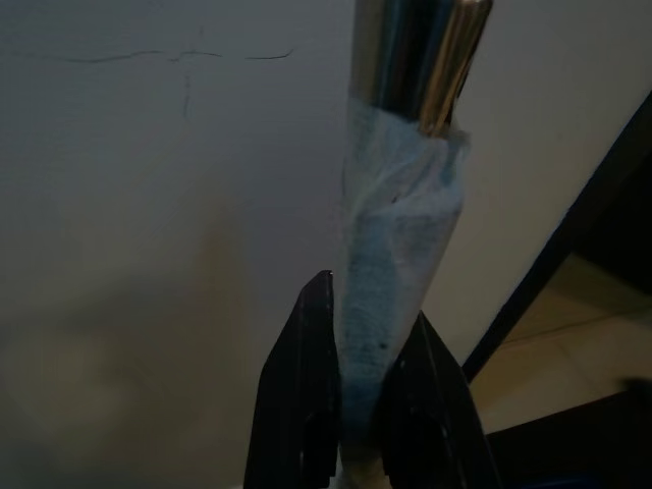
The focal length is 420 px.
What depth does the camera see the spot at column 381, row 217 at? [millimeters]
56 mm.
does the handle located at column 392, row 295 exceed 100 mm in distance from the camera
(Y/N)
N
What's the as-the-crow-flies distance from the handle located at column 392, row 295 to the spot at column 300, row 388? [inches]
Roughly 0.8 in in a straight line.
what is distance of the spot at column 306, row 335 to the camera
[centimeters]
7.3 cm, roughly.
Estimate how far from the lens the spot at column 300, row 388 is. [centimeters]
Close to 6.5 cm.
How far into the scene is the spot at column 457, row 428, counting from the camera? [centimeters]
It's roughly 6.3 cm from the lens.
